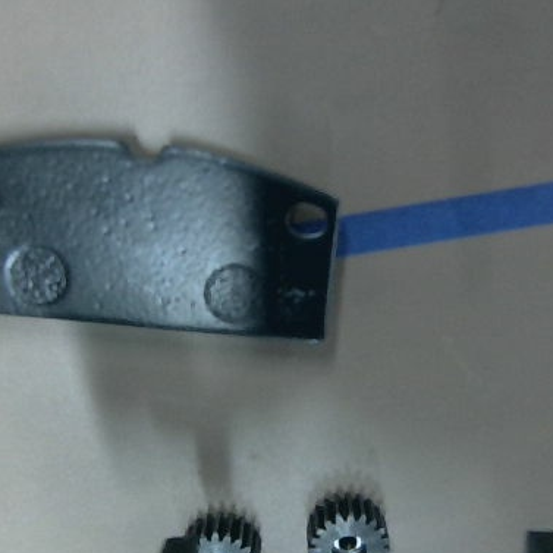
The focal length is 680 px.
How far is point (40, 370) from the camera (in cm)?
17.4
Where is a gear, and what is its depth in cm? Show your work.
Position in the image: (348, 531)
Edge pixels: (308, 539), (387, 539)
Size in pixels = 387 - 308 = 79 px
Real size ≈ 2.2 cm
Distance = focal length × real size / size in pixels = 680 × 2.2 / 79 = 18.9 cm
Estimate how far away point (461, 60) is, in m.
0.16
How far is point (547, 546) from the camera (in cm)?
14.8
